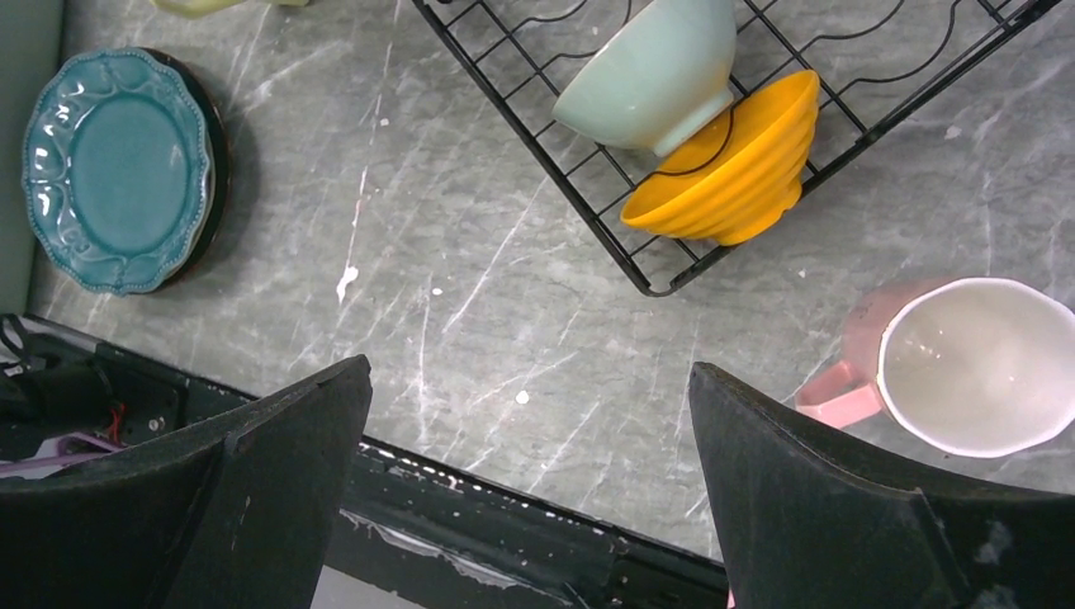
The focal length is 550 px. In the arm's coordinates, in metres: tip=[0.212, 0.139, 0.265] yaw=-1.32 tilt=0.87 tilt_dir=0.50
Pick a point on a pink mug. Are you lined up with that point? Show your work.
Pink mug: pixel (957, 362)
Where the gripper would land if it went straight down: (643, 314)
Offset right in the picture ≈ 0.190 m
Offset up in the picture ≈ -0.026 m
Picture right, in the arm's axes = (cos(yaw), sin(yaw)) = (cos(-1.32), sin(-1.32)) = (0.248, -0.969)
Picture up, in the arm's axes = (-sin(yaw), cos(yaw)) = (0.969, 0.248)
Move = offset right × picture right + offset up × picture up = 0.190 × (0.248, -0.969) + (-0.026) × (0.969, 0.248) = (0.022, -0.191) m
Goal = tip + move = (0.212, 0.139) + (0.022, -0.191) = (0.234, -0.052) m
Length of the move = √(0.022² + (-0.191)²) = 0.192 m
Lined up (within 0.02 m)? 0.192 ≥ 0.02, so no
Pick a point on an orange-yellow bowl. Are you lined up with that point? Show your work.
Orange-yellow bowl: pixel (718, 203)
Where the gripper would land if it went straight down: (643, 314)
Offset right in the picture ≈ 0.051 m
Offset up in the picture ≈ 0.061 m
Picture right, in the arm's axes = (cos(yaw), sin(yaw)) = (cos(-1.32), sin(-1.32)) = (0.248, -0.969)
Picture up, in the arm's axes = (-sin(yaw), cos(yaw)) = (0.969, 0.248)
Move = offset right × picture right + offset up × picture up = 0.051 × (0.248, -0.969) + 0.061 × (0.969, 0.248) = (0.072, -0.034) m
Goal = tip + move = (0.212, 0.139) + (0.072, -0.034) = (0.284, 0.105) m
Length of the move = √(0.072² + (-0.034)²) = 0.080 m
Lined up (within 0.02 m)? 0.080 ≥ 0.02, so no
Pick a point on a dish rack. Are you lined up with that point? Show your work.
Dish rack: pixel (524, 43)
Where the gripper would land if it went straight down: (643, 314)
Offset right in the picture ≈ -0.086 m
Offset up in the picture ≈ 0.200 m
Picture right, in the arm's axes = (cos(yaw), sin(yaw)) = (cos(-1.32), sin(-1.32)) = (0.248, -0.969)
Picture up, in the arm's axes = (-sin(yaw), cos(yaw)) = (0.969, 0.248)
Move = offset right × picture right + offset up × picture up = -0.086 × (0.248, -0.969) + 0.200 × (0.969, 0.248) = (0.172, 0.133) m
Goal = tip + move = (0.212, 0.139) + (0.172, 0.133) = (0.384, 0.272) m
Length of the move = √(0.172² + 0.133²) = 0.217 m
Lined up (within 0.02 m)? 0.217 ≥ 0.02, so no
